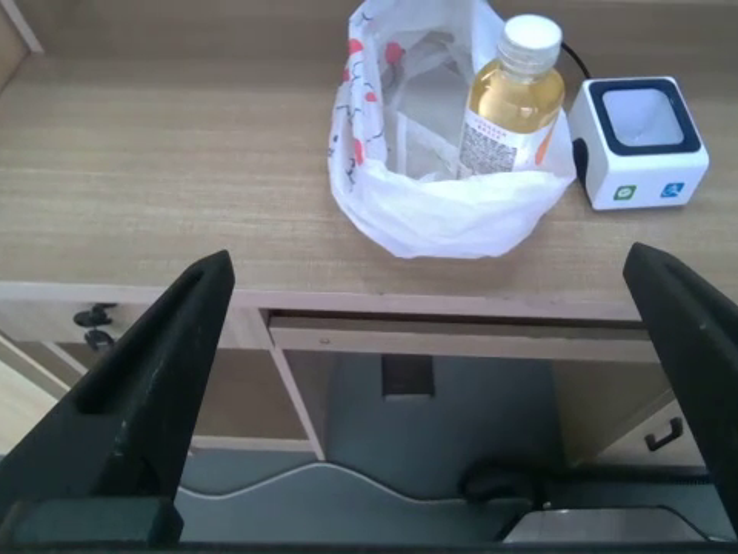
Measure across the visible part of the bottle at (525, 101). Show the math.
Actual size ≈ 6.3 cm
Endpoints: (471, 90), (560, 108)
Size in the image = √((560 - 471)² + (108 - 90)²) = 91 px
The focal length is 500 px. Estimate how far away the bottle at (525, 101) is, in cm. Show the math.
Depth = focal length · actual size / size in the image = 500 · 6.3 / 91 = 34.6 cm
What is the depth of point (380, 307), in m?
0.428
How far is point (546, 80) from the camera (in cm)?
33.5
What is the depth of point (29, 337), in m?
0.540
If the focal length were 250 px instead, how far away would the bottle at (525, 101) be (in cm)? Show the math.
Depth = focal length · actual size / size in the image = 250 · 6.3 / 91 = 17.3 cm
